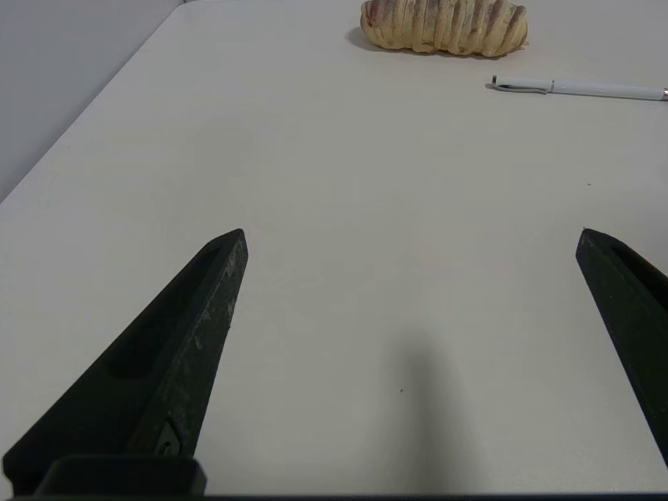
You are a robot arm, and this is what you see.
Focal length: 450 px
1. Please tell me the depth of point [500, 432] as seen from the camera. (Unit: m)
Approximately 0.199 m.
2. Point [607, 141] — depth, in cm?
Close to 34.8 cm.
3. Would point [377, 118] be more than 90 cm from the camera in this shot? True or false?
false
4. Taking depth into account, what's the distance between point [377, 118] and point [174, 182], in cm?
It comes to 17.4 cm.
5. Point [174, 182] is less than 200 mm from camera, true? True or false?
false
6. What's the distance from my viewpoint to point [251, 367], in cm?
23.3 cm from the camera.
